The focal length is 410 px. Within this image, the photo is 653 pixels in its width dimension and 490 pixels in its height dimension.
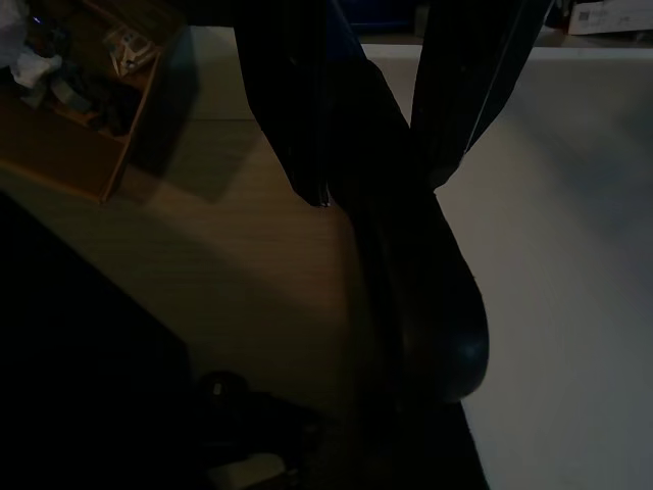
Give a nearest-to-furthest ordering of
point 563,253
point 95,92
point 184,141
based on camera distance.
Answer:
point 563,253, point 95,92, point 184,141

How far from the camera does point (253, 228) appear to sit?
34.16 inches

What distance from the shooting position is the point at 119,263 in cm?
90.9

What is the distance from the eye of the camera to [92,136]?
67.0cm

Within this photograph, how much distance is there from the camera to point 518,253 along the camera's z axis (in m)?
0.294

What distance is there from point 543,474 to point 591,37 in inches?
28.06

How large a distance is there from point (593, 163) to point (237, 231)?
25.94 inches

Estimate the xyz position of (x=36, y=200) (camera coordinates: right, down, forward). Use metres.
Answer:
(-0.569, -0.096, 0.797)

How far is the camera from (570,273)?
0.282 meters

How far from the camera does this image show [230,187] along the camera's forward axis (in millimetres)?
809

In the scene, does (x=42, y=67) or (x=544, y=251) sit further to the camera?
(x=42, y=67)

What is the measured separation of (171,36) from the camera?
54.1cm

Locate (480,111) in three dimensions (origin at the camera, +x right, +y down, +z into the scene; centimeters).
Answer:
(2.8, -2.5, 7.5)

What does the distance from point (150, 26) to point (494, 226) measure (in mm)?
487

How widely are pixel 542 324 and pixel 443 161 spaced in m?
0.205

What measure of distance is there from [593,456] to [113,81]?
73.4cm

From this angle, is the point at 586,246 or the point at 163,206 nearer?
the point at 586,246

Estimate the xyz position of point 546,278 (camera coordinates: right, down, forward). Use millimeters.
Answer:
(151, 19, 277)

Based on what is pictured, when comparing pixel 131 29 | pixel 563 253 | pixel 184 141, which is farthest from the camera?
pixel 184 141

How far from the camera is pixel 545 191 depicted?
35.3 centimetres

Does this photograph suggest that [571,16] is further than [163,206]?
No

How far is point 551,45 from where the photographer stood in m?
0.614

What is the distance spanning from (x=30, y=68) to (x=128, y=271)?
0.476 meters
